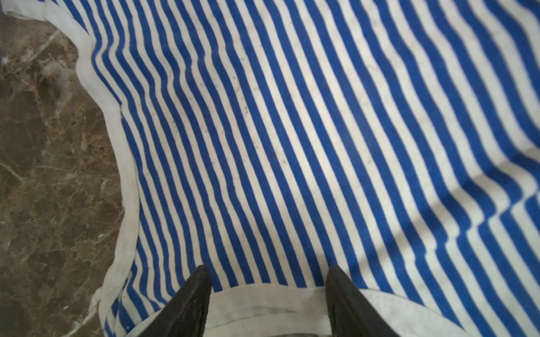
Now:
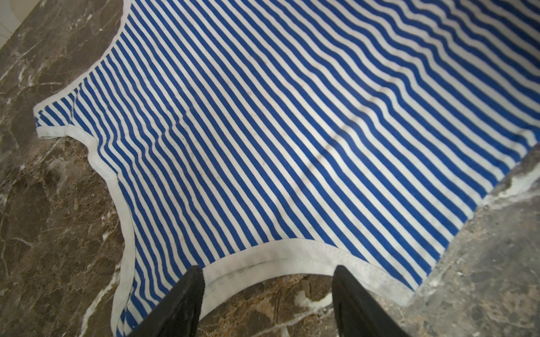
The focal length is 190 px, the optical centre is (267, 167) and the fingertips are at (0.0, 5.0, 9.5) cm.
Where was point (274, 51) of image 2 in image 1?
out of view
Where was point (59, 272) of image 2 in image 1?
[59, 229]
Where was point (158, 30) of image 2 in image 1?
out of view
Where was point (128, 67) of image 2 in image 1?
out of view
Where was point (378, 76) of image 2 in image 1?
out of view
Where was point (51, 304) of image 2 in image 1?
[49, 265]
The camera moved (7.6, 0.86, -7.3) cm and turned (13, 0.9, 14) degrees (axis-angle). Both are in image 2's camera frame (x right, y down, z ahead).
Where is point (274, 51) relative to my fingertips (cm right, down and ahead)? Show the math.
Match in image 1: out of view, so can't triangulate
Estimated depth ≈ 17.5 cm
Right of the camera ≈ 0.6 cm
Down from the camera ≈ -10.1 cm
Offset = (right, down, depth) - fingertips = (0.6, -10.1, 17.5) - (0.0, 5.0, 9.5) = (0.6, -15.1, 8.0) cm
Would the fingertips close on that exact spot? no
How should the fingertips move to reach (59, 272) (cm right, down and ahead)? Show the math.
Match in image 1: (59, 229)
Lens distortion: small
Corrected for the turn = (59, 229) rotated by (-13, -0.9, -14) degrees = (51, 343)
Parallax in y = 343 - 272 = 71 px
Pixels from centre = 343 - 167 = 176 px
Depth = (focal length × move down - pixels from centre × move ahead) / parallax = (190 × 0.86 - 176 × (-7.3)) / 71 = (163.4 - (-1284.8)) / 71 = 1448.2 / 71 = 20.4 cm
Right of the camera ≈ -22.5 cm
Down from the camera ≈ 10.7 cm
Offset = (right, down, depth) - fingertips = (-22.5, 10.7, 20.4) - (0.0, 5.0, 9.5) = (-22.5, 5.7, 10.9) cm
Would the fingertips close on that exact spot? no
